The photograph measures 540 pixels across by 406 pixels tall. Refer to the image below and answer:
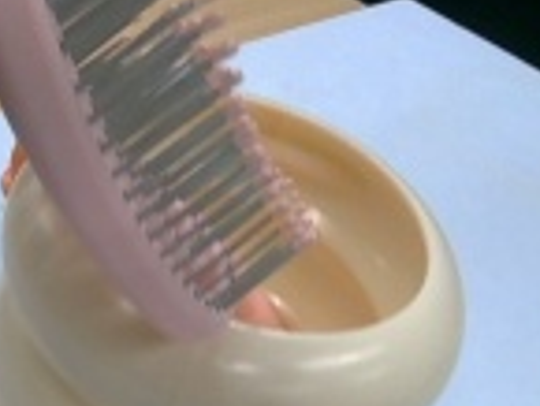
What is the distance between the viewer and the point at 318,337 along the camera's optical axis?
0.510 feet

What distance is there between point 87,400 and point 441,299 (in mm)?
76

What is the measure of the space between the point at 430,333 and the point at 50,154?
0.343ft

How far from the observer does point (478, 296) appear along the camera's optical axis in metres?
0.34

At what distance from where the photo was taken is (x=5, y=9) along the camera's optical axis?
76 mm

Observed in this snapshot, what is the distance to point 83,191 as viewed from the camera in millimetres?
95

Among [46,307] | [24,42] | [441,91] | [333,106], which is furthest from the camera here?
[441,91]

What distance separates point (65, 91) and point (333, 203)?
13.1 centimetres

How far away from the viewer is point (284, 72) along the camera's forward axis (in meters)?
0.44

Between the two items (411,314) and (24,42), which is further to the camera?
(411,314)

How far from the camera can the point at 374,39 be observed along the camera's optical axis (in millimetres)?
502

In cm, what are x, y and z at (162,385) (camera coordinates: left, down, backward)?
(2.0, 3.3, -14.8)

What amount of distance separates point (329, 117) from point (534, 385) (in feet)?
0.54

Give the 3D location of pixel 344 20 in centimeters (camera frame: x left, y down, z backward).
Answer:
(-4.5, -11.5, -51.4)

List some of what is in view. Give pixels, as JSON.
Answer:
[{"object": "brush", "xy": [94, 27]}]

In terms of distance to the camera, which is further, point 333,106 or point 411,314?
point 333,106

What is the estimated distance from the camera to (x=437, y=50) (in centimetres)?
51.4

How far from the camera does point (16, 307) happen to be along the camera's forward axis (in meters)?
0.17
